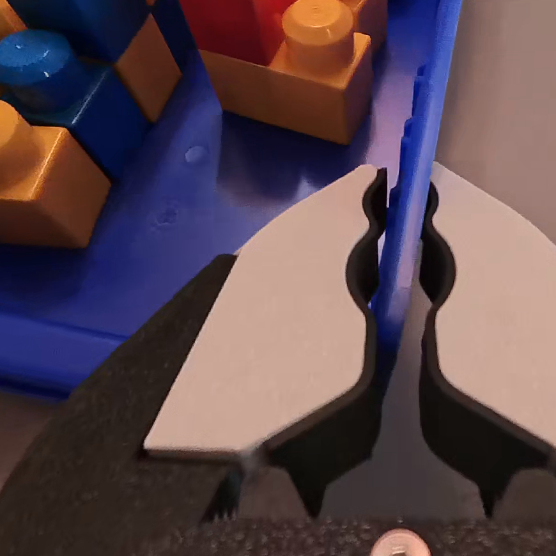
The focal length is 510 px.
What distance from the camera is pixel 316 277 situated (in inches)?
3.61

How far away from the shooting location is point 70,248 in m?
0.226

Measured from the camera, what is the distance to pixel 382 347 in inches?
4.10

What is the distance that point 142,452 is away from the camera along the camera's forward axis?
0.073 meters

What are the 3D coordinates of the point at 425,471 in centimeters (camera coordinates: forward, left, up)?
(17.5, -5.1, -6.4)

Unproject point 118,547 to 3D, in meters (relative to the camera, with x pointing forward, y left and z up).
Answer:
(0.065, 0.015, -0.028)

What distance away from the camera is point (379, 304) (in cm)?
10.3

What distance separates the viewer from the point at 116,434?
7.5 centimetres

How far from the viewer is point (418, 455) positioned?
0.177 m

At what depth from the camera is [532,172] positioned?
0.208 metres

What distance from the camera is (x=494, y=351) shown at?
0.073 meters
